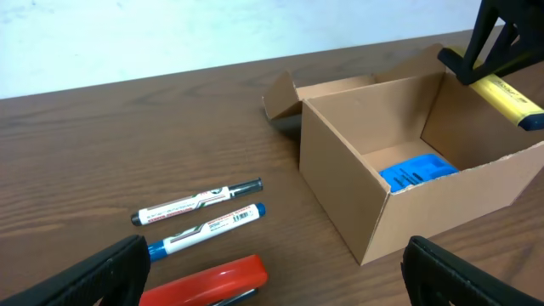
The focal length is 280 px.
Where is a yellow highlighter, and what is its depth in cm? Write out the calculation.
Position in the image: (518, 109)
Opposite edges: (501, 112), (517, 91)
Span in the image = sqrt((517 - 501)^2 + (112 - 91)^2) = 26 px
Physical span ≈ 2.2 cm
Distance from the camera = focal length * physical span / span in the image = 280 * 2.2 / 26 = 23.7 cm
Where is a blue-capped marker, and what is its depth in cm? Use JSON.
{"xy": [219, 225], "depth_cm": 26.9}
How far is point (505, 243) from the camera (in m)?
0.262
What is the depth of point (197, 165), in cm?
35.3
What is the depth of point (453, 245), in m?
0.262
